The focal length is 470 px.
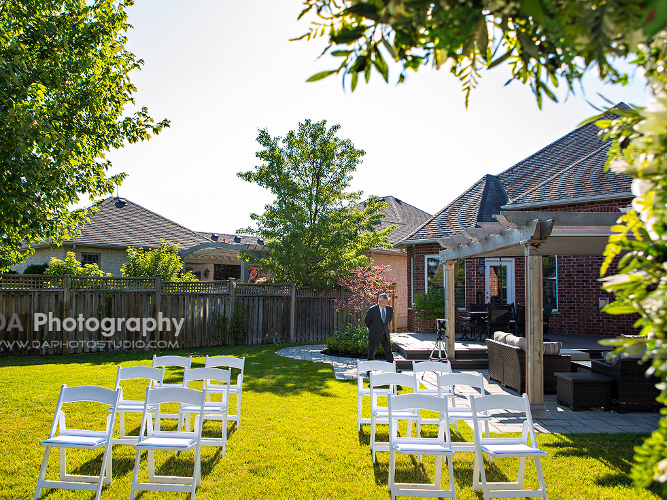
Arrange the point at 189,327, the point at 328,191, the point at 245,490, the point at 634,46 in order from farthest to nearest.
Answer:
the point at 328,191 → the point at 189,327 → the point at 245,490 → the point at 634,46

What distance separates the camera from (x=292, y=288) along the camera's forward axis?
16.5 meters

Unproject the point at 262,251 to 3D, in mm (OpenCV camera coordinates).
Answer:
(-3331, 53, 21893)

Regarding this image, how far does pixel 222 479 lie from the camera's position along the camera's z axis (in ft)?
16.5

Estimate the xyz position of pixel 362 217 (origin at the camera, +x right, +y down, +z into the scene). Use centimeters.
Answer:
(107, -121, 1775)

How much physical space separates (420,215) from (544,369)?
66.9 ft

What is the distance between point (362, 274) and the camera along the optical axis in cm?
1611

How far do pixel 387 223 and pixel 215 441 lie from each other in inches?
795

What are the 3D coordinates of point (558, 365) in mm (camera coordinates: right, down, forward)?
(4141, 2132, 8941)

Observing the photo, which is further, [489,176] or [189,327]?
[489,176]

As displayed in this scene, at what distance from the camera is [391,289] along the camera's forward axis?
1967 cm

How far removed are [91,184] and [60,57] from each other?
2040 mm

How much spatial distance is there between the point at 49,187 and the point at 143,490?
4218mm

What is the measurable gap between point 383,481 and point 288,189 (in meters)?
13.0

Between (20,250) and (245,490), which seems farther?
(20,250)

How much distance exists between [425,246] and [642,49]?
1751 cm

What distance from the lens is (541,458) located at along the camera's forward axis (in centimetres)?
585

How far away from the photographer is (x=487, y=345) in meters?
10.3

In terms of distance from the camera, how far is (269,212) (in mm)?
17353

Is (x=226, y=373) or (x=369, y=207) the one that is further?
(x=369, y=207)

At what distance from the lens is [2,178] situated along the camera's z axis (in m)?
5.63

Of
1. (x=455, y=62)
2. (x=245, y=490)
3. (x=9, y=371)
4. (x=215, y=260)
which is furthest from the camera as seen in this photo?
(x=215, y=260)

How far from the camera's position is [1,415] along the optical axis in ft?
22.8
